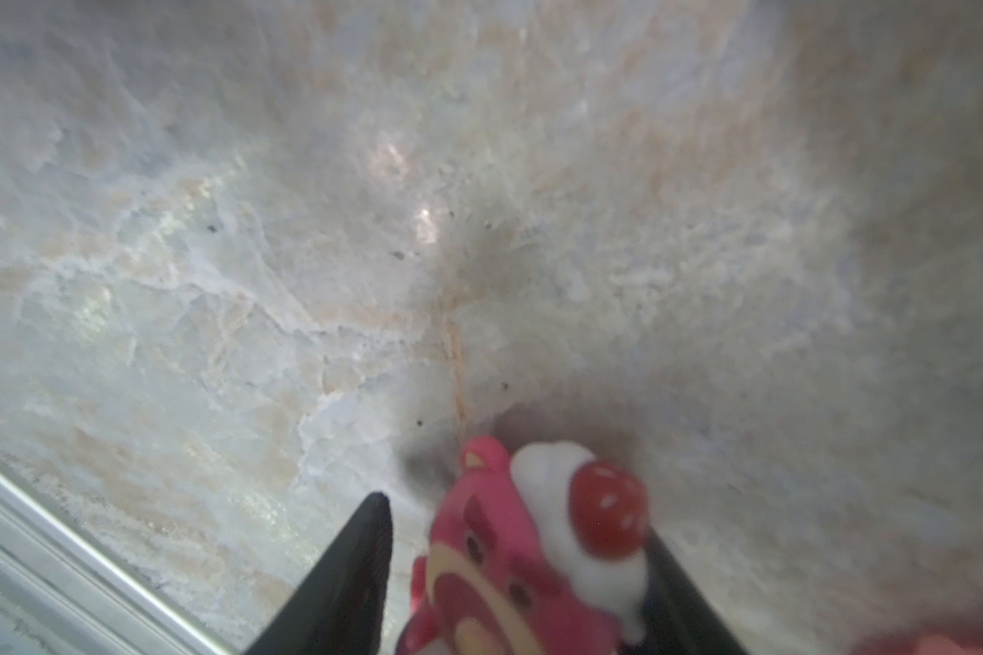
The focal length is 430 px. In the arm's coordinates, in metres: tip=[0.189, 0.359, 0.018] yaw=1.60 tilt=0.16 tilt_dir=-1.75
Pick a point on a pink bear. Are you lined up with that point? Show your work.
Pink bear: at (513, 567)
Where the gripper would land: (492, 517)
Error right in the picture ≈ 0.007 m
Error up in the picture ≈ 0.017 m, after correcting for the viewing angle (in raw pixels, the point is below the landing spot)
Picture right, in the arm's axes = (cos(yaw), sin(yaw)) = (cos(1.60), sin(1.60)) = (-0.029, 1.000)
Picture up, in the arm's axes = (-sin(yaw), cos(yaw)) = (-1.000, -0.029)
Move = error right × picture right + error up × picture up = 0.007 × (-0.029, 1.000) + 0.017 × (-1.000, -0.029) = (-0.017, 0.007) m
New position = tip + move = (0.189, 0.359) + (-0.017, 0.007) = (0.172, 0.366) m
Length of the move = √((-0.017)² + 0.007²) = 0.018 m
Lined up (within 0.02 m)? 0.018 < 0.02, so yes
